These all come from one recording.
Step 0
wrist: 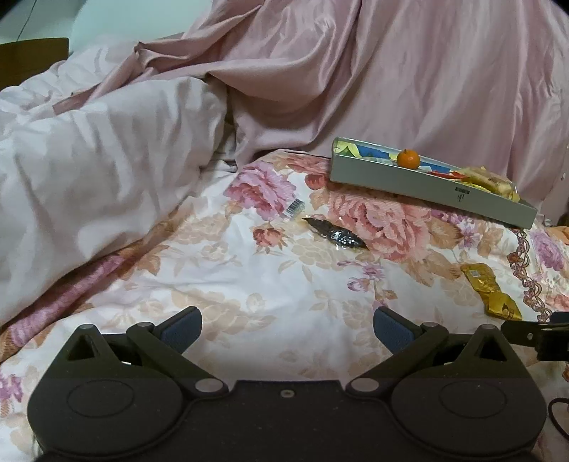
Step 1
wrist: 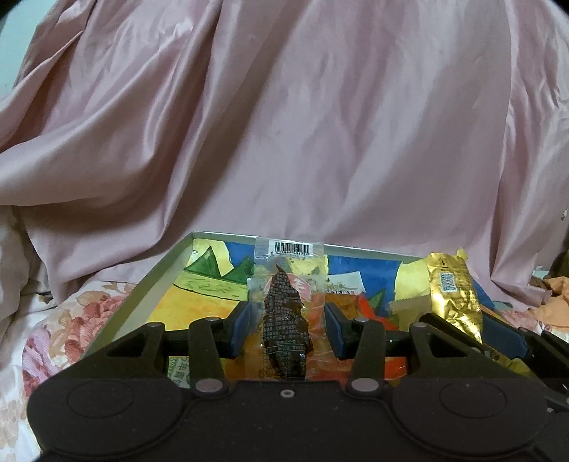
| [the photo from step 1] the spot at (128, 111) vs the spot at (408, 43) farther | The spot at (408, 43). |
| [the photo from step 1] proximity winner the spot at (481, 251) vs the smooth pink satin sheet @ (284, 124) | The smooth pink satin sheet @ (284, 124). |
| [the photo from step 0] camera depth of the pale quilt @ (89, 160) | 7.0 in. |
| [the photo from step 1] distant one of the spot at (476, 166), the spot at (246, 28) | The spot at (476, 166). |
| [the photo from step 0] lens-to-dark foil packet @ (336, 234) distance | 13.1 in. |
